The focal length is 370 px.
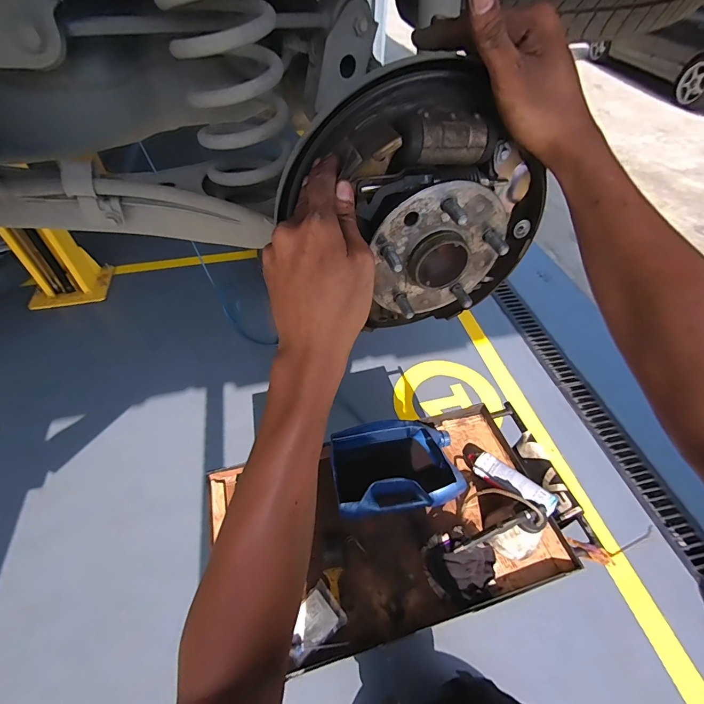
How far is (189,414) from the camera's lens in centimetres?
203.2

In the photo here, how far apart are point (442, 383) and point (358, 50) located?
180.1cm

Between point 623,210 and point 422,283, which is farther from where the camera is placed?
point 422,283

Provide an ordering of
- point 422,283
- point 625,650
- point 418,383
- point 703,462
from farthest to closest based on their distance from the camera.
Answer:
point 418,383
point 625,650
point 422,283
point 703,462

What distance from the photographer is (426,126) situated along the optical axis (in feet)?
1.015

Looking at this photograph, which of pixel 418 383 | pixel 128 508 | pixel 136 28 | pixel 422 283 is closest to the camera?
pixel 422 283

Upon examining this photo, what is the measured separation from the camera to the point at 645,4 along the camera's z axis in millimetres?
647

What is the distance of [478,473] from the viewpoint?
0.980 m

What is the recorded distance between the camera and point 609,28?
672 mm

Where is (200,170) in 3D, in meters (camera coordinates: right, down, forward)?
(-0.214, -0.257, 0.531)

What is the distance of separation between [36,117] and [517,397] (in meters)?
2.257

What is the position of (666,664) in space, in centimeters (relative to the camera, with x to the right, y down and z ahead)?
(118.4, 117.4, 141.0)

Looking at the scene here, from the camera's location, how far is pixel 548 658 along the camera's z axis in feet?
4.578

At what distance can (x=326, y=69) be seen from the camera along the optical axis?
0.560 meters

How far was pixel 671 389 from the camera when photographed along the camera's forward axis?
11.39 inches

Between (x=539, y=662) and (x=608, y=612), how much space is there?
35.4cm

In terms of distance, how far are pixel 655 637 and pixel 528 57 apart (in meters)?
2.052

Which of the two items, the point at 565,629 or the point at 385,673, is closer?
the point at 385,673

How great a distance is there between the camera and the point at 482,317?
8.031 feet

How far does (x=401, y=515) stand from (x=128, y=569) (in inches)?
56.09

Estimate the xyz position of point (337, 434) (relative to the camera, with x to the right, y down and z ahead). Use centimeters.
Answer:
(-3.7, 21.8, 98.4)

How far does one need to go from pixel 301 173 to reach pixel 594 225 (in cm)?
25.6
